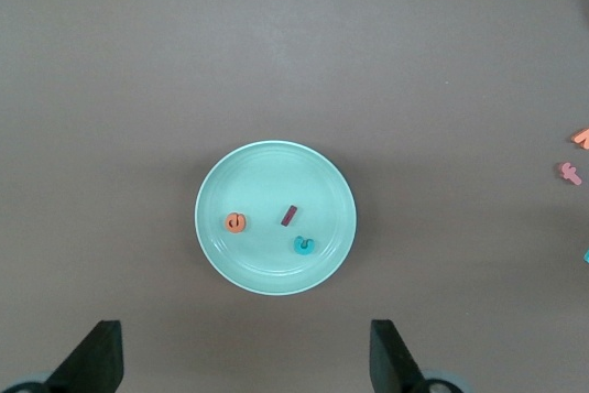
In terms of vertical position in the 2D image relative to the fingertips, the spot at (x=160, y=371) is further down.
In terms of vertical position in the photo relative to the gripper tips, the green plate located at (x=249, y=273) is further up.
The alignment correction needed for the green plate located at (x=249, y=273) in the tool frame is 23 mm to the left and 106 mm down.
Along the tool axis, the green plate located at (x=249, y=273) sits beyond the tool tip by 379 mm.
